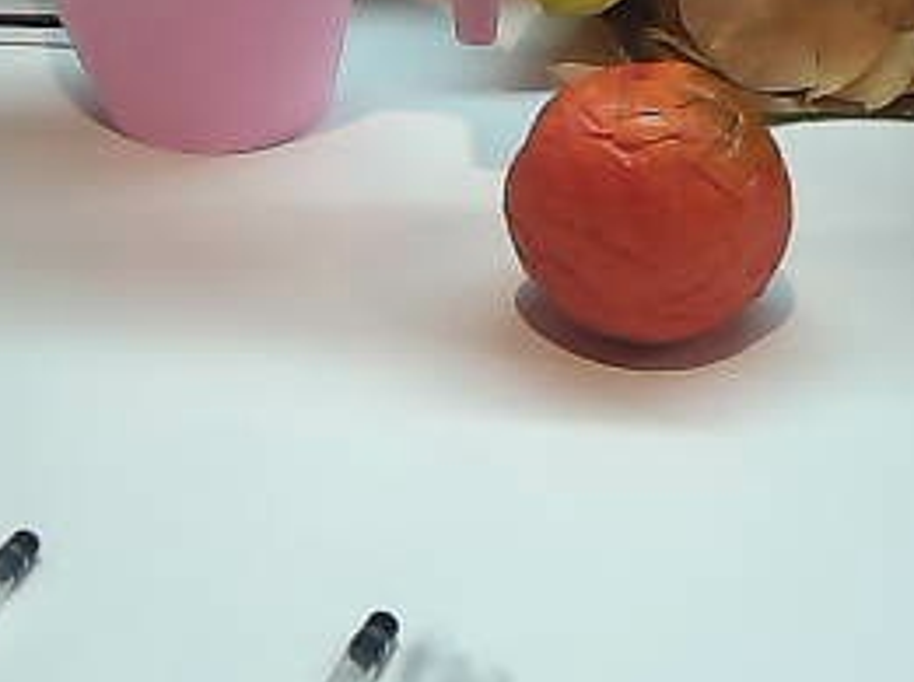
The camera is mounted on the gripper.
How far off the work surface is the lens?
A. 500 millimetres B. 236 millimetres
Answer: B
